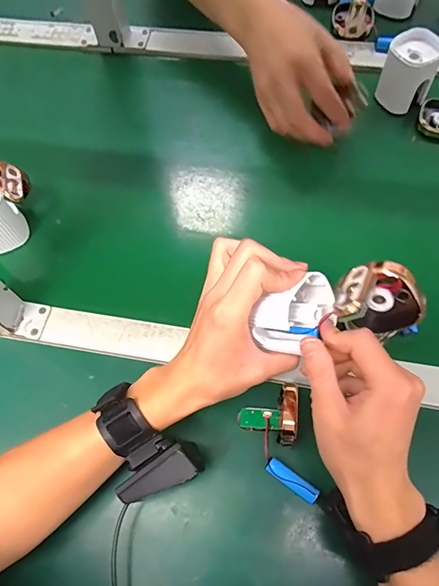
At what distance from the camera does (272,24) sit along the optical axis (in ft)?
1.606

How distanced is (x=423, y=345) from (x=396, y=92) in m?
0.308

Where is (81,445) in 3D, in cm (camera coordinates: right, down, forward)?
(-10.7, 12.0, 30.4)

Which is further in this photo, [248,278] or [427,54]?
[427,54]

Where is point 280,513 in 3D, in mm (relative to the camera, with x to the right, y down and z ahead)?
(54, 196, 337)

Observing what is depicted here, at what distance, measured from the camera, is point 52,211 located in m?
0.516

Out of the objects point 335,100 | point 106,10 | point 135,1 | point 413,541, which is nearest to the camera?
point 413,541

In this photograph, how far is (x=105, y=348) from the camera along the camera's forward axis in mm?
421

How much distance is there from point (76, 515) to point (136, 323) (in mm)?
191

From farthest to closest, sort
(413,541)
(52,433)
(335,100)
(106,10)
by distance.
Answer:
(106,10), (335,100), (52,433), (413,541)

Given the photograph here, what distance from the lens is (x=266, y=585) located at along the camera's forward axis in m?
0.311

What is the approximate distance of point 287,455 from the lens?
350mm

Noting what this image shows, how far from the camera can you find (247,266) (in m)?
0.269

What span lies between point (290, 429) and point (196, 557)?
0.139 meters

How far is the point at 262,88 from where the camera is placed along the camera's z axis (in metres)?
0.508

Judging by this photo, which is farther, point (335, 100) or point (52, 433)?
point (335, 100)

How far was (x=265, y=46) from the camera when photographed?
499mm

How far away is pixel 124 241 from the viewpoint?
567 millimetres

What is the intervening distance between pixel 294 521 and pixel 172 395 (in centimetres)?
16.1

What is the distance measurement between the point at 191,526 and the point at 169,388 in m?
0.136

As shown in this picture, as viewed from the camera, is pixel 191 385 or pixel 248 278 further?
pixel 191 385

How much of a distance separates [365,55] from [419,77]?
11.2 centimetres

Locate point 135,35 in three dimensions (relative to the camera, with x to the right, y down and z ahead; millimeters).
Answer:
(-121, -361, 650)
